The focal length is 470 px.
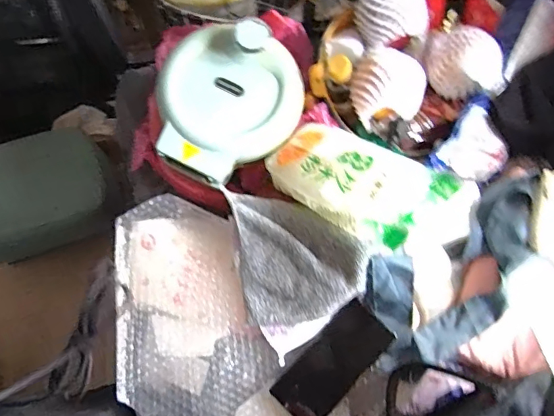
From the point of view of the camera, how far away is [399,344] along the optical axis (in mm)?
571

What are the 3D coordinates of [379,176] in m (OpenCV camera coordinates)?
(0.116, -0.036, 0.528)

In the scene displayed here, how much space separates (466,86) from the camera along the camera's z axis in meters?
0.64

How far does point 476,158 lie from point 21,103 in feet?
3.12

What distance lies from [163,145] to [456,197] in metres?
0.38

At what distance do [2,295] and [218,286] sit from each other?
2.552 feet

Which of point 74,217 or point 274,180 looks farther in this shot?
point 74,217

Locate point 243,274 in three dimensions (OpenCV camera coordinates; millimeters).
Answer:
(-42, 83, 591)

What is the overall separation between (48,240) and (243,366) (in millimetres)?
634

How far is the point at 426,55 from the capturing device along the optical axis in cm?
66.9

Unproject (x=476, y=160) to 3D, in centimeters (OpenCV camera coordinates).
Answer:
(26.0, -6.2, 61.2)

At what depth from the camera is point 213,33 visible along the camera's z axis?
634 mm

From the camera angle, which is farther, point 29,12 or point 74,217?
point 74,217

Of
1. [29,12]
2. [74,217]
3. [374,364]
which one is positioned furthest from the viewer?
[74,217]

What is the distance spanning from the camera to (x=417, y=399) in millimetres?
549

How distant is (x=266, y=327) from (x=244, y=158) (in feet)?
0.72

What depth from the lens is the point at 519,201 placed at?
1.812 ft

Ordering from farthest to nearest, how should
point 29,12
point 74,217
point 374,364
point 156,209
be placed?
point 74,217 > point 29,12 > point 156,209 > point 374,364

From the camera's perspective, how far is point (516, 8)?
2.160 ft

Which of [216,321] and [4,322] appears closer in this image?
[216,321]

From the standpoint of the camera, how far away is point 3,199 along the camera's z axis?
97.2 cm

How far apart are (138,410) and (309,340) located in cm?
24.5

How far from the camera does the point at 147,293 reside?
2.024ft
